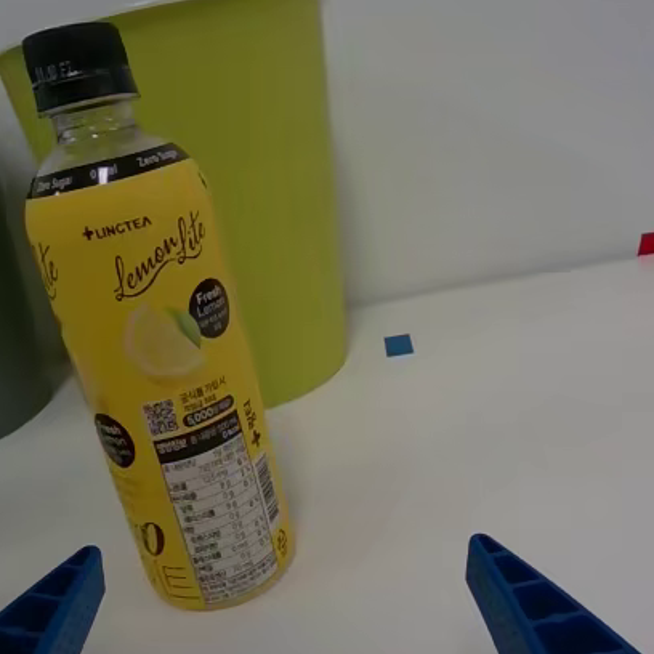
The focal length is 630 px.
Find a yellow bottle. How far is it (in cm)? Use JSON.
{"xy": [132, 263], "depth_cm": 19.0}
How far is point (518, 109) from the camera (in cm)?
48.8
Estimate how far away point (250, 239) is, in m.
0.36
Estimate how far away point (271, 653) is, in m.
0.22
